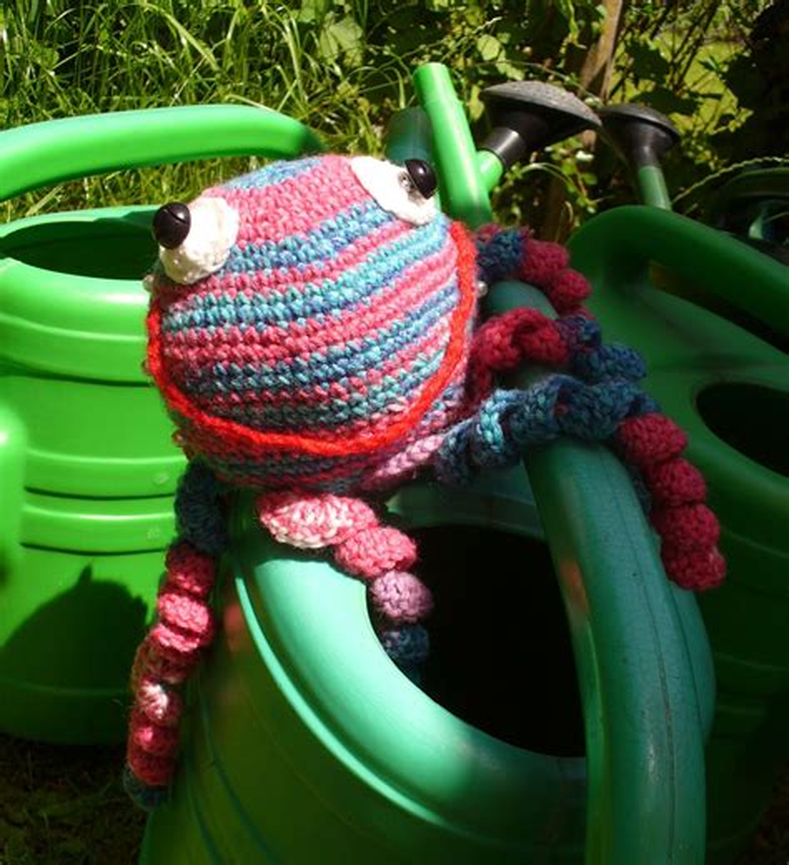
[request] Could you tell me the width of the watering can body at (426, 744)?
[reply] Approx. 24.4 cm
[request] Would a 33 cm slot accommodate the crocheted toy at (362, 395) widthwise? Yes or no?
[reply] Yes
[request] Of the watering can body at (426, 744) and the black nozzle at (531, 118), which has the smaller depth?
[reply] The watering can body
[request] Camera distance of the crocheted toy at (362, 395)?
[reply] Approx. 82.5 cm
